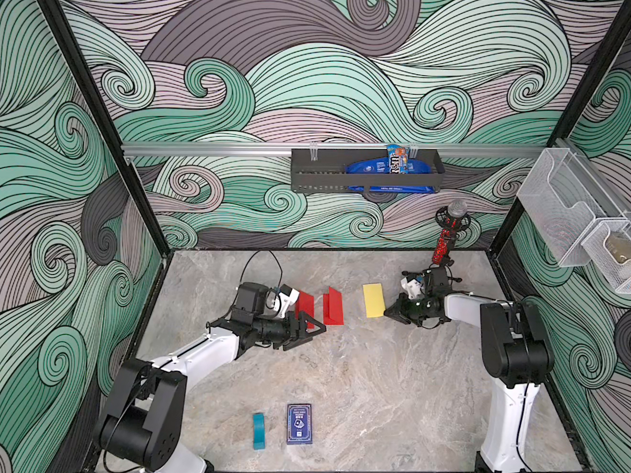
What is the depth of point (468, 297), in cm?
74.0
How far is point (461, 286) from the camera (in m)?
1.130
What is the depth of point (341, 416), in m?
0.865
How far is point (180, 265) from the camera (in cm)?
119.7
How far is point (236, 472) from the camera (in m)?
0.792
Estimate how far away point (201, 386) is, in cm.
91.2
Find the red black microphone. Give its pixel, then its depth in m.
(454, 217), 0.971 m
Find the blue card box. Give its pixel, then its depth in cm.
(299, 417), 84.7 cm
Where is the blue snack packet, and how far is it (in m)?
(397, 160), 0.917 m
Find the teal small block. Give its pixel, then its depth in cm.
(258, 419), 85.0 cm
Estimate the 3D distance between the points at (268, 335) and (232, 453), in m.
0.300
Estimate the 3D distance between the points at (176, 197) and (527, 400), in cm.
107.1
